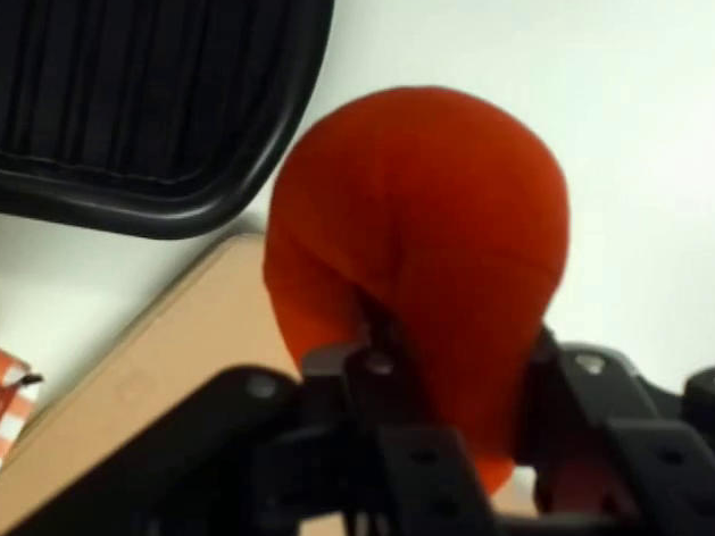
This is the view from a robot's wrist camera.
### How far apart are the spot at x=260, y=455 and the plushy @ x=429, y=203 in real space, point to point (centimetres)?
Around 5.0 cm, point to point.

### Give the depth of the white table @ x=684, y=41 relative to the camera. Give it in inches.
It's roughly 12.5 in from the lens.

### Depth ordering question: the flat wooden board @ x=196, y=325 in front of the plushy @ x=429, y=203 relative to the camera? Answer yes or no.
No.

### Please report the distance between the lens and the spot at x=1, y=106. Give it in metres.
Approximately 0.268 m.

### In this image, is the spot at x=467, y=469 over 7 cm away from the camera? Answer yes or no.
Yes.

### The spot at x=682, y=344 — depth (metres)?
It's about 0.340 m away.

